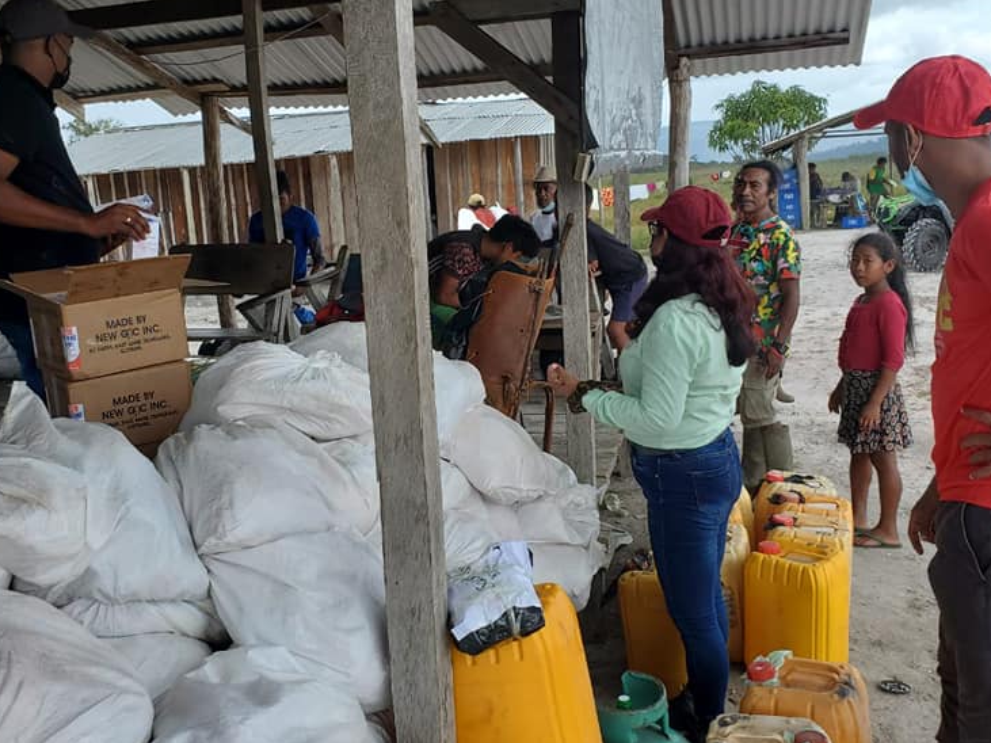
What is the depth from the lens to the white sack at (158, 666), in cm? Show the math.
Edges: (105, 639), (154, 699)
Physical size parallel to the image plane ≈ 16.4 cm
Size in the image = √((154 − 105)² + (699 − 639)²) = 77 px
Focal length ≈ 880 px
Distance = focal length × physical size ÷ size in the image = 880 × 16.4 ÷ 77 = 187.4 cm
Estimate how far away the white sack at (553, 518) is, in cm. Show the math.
Edges: (517, 514), (599, 514)
Physical size parallel to the image plane ≈ 30.5 cm
Size in the image = 599 − 517 = 82 px
Distance = focal length × physical size ÷ size in the image = 880 × 30.5 ÷ 82 = 327.3 cm
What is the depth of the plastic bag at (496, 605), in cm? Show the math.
Edges: (496, 544), (496, 645)
Physical size parallel to the image plane ≈ 21.2 cm
Size in the image = 645 − 544 = 101 px
Distance = focal length × physical size ÷ size in the image = 880 × 21.2 ÷ 101 = 184.7 cm
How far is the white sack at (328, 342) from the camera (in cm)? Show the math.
Edges: (289, 345), (368, 367)
Physical size parallel to the image plane ≈ 28.2 cm
Size in the image = √((368 − 289)² + (367 − 345)²) = 82 px
Distance = focal length × physical size ÷ size in the image = 880 × 28.2 ÷ 82 = 302.6 cm
